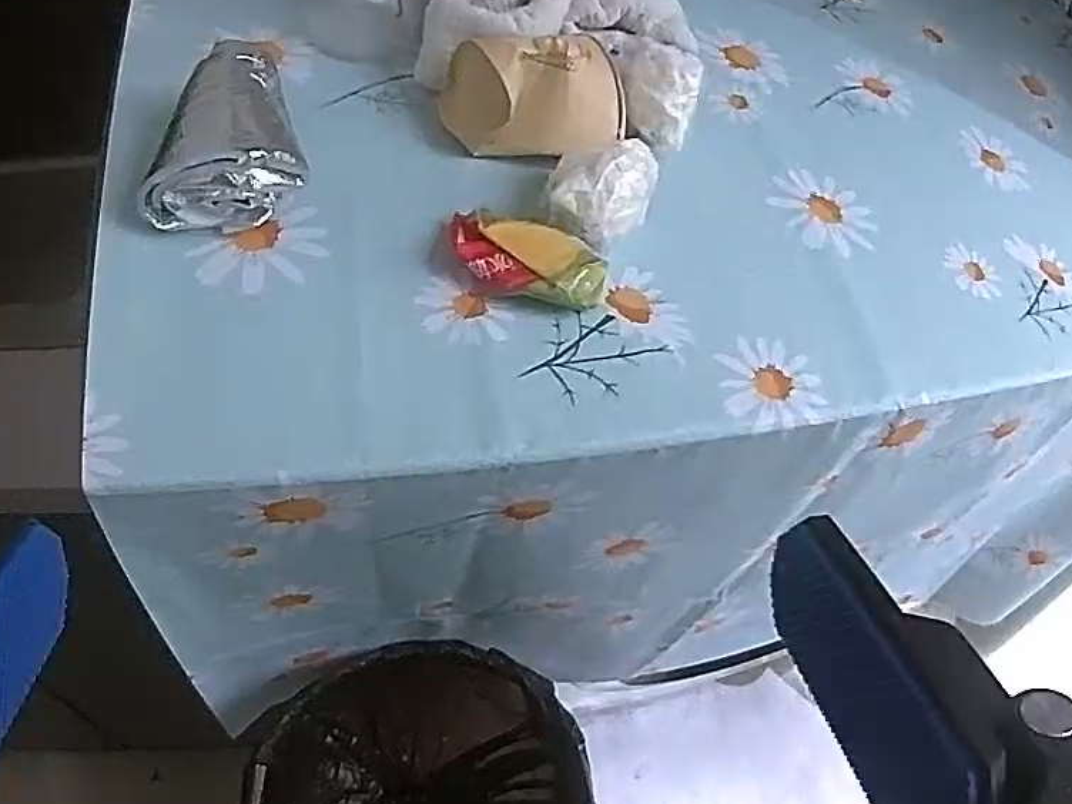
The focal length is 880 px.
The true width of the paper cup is 59 mm.
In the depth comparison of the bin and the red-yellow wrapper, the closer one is the red-yellow wrapper.
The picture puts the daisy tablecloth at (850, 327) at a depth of 404 mm.
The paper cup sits 421 mm from the camera.
